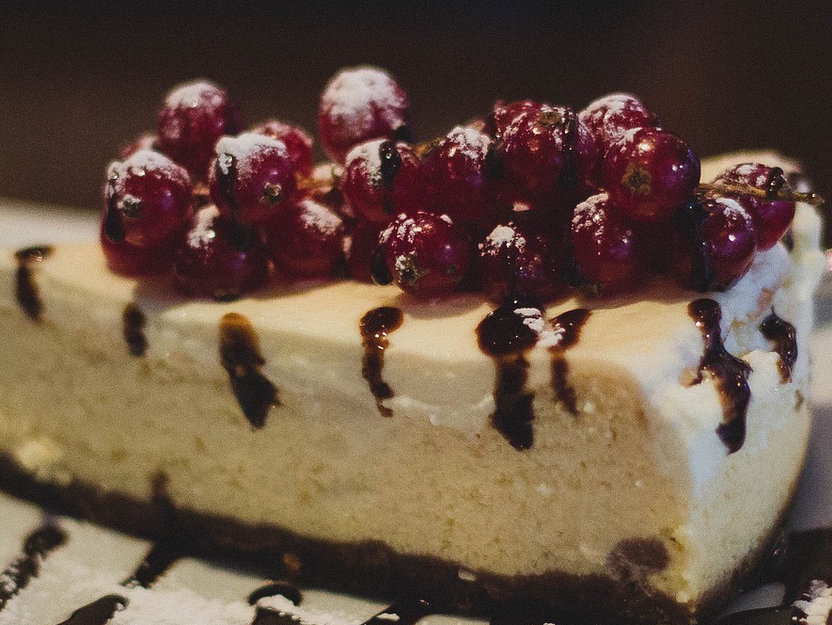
approx. length of the red currant cluster at 433,198 (cm) ... 8.0
depth of the red currant cluster at 433,198 (cm) ... 27.2
